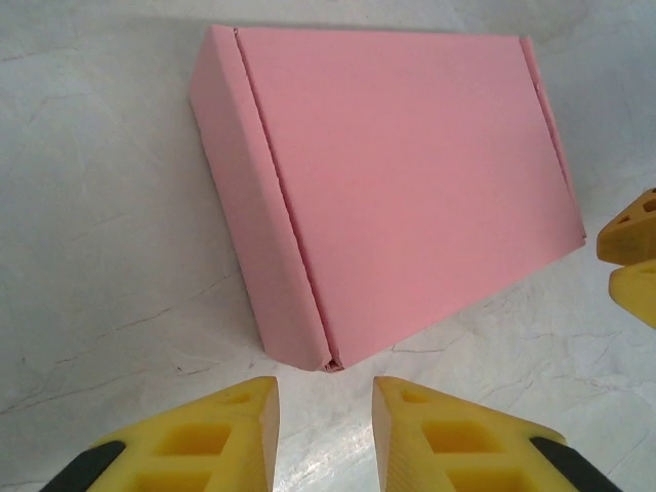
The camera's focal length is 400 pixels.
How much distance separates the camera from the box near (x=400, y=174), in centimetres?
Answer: Approximately 13.2 centimetres.
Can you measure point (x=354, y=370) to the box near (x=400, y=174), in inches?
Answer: They're about 3.2 inches apart.
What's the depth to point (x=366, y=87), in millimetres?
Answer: 131 millimetres from the camera.
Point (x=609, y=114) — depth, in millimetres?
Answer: Estimated at 305 millimetres.
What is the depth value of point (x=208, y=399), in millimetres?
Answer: Point (x=208, y=399) sits about 78 millimetres away.
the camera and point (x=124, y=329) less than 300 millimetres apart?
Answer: Yes.
